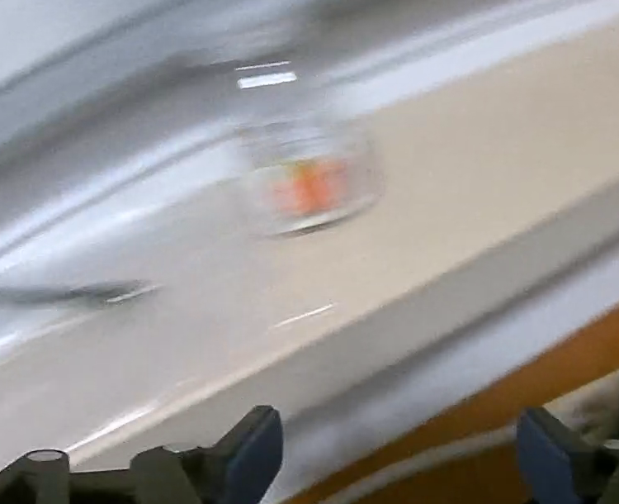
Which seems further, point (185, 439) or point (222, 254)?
point (222, 254)

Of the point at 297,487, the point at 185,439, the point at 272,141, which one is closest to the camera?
the point at 185,439

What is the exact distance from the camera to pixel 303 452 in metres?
0.281

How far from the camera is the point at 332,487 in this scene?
0.270m

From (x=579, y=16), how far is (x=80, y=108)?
0.298m

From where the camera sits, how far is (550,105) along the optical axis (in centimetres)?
27.2

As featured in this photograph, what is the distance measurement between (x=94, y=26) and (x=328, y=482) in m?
0.228

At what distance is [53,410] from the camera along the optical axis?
0.672 feet

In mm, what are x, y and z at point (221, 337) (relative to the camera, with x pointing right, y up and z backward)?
(-30, -29, -209)

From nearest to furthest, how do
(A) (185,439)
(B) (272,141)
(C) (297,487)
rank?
1. (A) (185,439)
2. (B) (272,141)
3. (C) (297,487)

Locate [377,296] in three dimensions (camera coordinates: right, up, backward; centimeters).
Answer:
(2.2, -1.5, -20.2)

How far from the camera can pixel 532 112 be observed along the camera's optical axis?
0.272 metres

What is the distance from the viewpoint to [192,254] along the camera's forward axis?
0.255 meters

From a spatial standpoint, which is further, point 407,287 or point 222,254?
point 222,254

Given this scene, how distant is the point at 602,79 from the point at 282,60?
16.4cm

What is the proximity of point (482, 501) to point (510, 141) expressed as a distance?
0.510ft

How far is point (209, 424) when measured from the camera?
195mm

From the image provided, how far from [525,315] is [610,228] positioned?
88mm

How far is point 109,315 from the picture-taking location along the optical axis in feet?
0.783

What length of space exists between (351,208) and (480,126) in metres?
0.079

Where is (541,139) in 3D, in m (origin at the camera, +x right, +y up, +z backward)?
(0.099, 0.049, -0.250)

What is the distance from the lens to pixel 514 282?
0.698ft

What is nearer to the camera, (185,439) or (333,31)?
(185,439)
